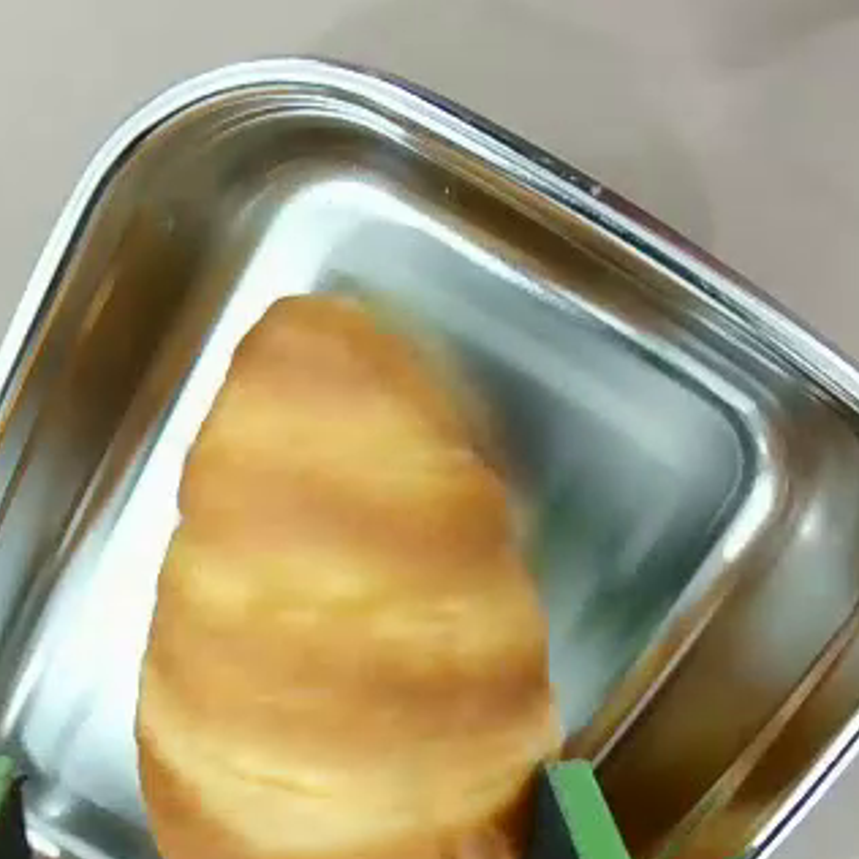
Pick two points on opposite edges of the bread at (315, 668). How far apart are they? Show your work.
Real size ≈ 6.3 cm
Edge pixels: (151, 640), (553, 710)
Apparent size = √((553 − 151)² + (710 − 640)²) = 408 px
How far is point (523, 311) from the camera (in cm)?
16.0
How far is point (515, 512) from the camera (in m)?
0.17
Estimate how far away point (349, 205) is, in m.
0.16
